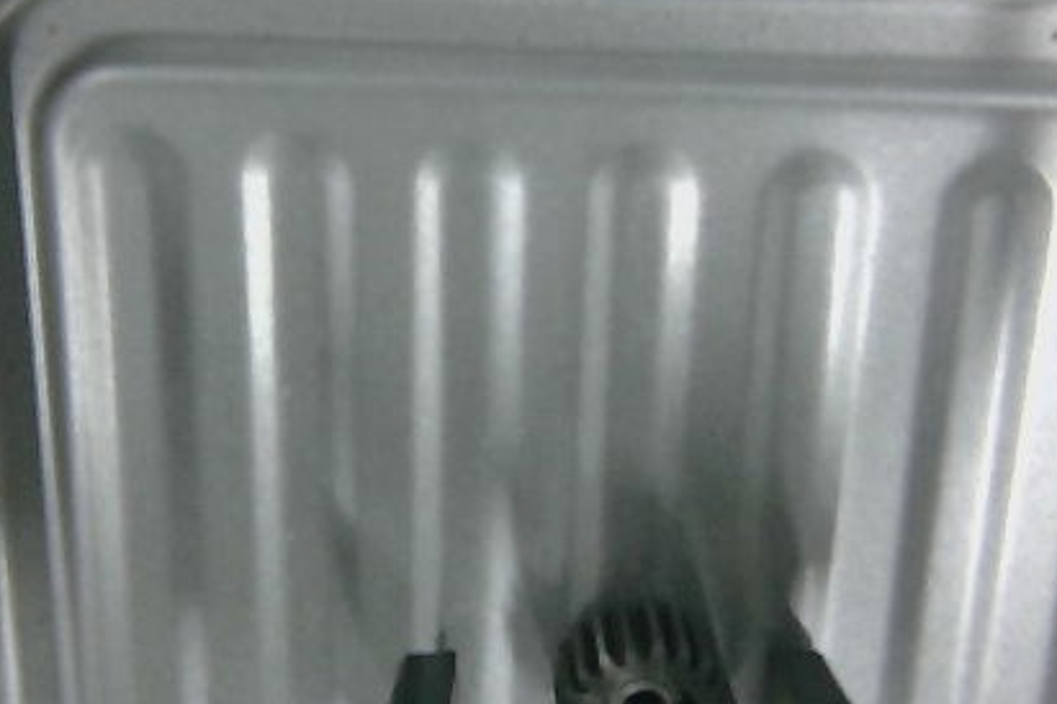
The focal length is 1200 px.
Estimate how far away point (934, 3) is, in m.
0.13
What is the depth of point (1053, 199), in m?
0.14
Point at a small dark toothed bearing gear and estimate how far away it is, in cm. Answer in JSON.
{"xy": [646, 702], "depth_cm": 14.8}
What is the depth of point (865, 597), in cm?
15.0
